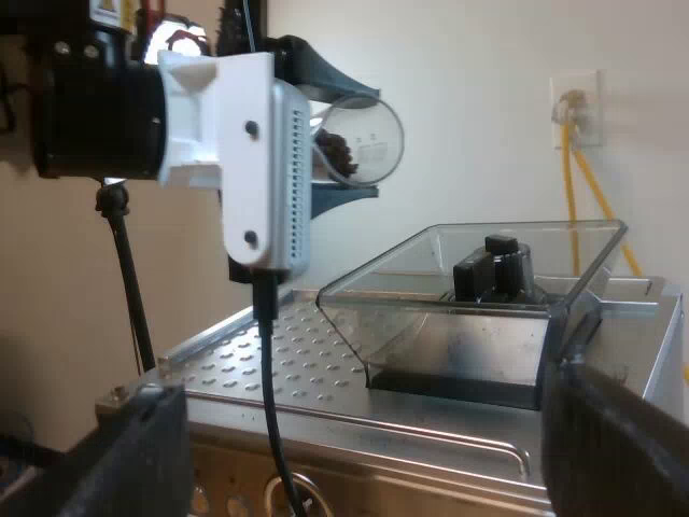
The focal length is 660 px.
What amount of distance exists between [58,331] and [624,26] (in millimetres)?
1603

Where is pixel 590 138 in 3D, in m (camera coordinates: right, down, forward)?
(0.381, -0.214, 1.068)

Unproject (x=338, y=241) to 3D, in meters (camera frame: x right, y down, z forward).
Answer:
(-0.032, -0.060, 1.345)

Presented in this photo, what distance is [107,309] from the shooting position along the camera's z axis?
1.743m

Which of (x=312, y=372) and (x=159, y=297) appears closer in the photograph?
(x=312, y=372)

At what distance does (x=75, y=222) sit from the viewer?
1.705m

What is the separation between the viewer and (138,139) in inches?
12.17

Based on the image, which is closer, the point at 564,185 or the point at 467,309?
the point at 467,309

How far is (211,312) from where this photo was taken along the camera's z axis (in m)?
1.561

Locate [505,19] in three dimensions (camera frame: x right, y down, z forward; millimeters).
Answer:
(247, -410, 1083)

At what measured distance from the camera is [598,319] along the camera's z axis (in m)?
0.400

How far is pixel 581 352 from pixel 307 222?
6.81 inches

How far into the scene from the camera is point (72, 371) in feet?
6.200

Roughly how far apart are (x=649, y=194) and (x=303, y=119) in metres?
0.910

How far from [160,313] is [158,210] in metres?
0.266

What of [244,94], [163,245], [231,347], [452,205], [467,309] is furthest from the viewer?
[163,245]

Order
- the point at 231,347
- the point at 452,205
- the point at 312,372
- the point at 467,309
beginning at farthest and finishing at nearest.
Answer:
the point at 452,205, the point at 231,347, the point at 312,372, the point at 467,309

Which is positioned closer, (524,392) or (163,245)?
(524,392)

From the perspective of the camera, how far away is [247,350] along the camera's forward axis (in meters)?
0.451

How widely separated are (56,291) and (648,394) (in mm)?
1790

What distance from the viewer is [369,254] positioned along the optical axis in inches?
51.84

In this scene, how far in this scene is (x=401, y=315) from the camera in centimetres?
32.6

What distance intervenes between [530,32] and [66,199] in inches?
47.90
